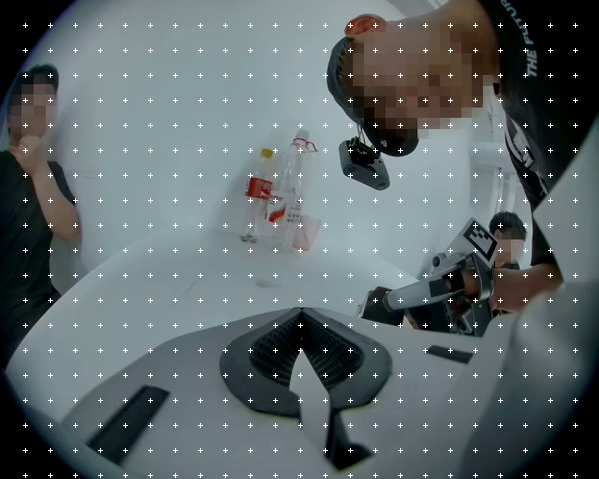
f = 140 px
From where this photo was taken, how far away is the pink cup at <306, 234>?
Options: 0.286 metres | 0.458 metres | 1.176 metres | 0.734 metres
0.458 metres
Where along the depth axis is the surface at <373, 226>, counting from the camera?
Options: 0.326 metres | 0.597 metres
0.597 metres
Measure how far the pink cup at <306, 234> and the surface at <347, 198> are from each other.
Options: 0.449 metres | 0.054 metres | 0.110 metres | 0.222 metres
0.222 metres
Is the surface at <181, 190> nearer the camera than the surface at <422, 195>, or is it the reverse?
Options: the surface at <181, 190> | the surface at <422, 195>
the surface at <181, 190>
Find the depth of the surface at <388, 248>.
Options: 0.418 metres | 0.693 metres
0.693 metres
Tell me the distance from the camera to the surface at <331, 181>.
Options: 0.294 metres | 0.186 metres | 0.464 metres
0.464 metres
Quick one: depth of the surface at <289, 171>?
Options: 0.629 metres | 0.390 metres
0.390 metres
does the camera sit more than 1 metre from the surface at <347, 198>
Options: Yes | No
No
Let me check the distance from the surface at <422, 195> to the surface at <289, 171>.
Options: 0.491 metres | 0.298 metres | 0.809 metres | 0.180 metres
0.809 metres
